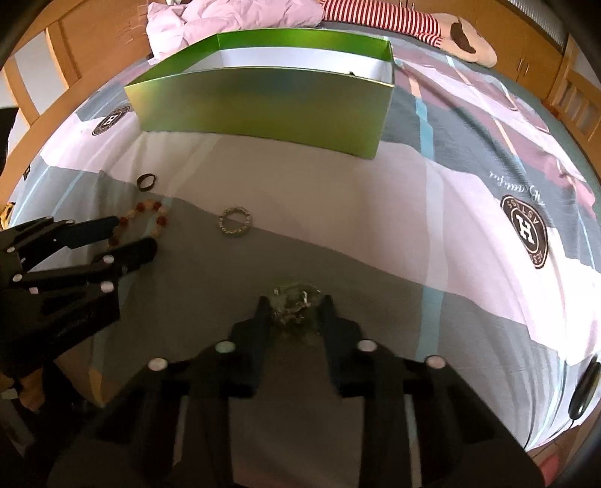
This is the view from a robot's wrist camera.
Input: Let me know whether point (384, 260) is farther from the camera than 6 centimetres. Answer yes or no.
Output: Yes.
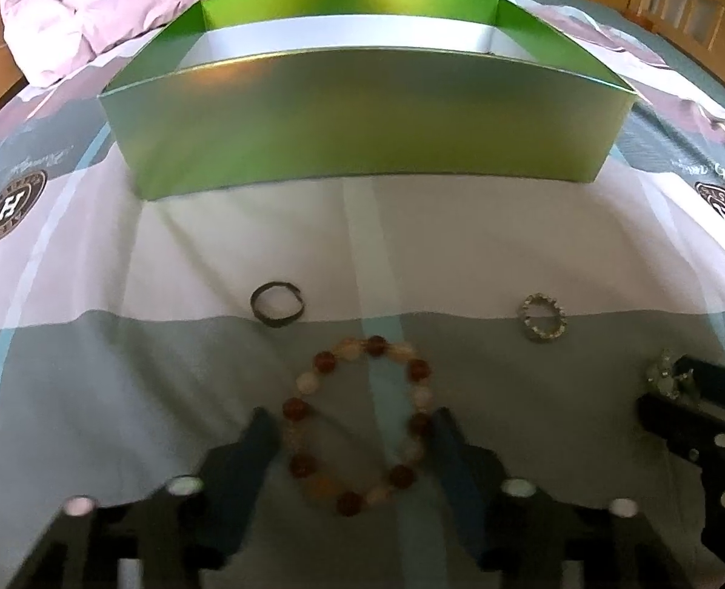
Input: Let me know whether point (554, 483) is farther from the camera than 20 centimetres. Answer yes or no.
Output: No.
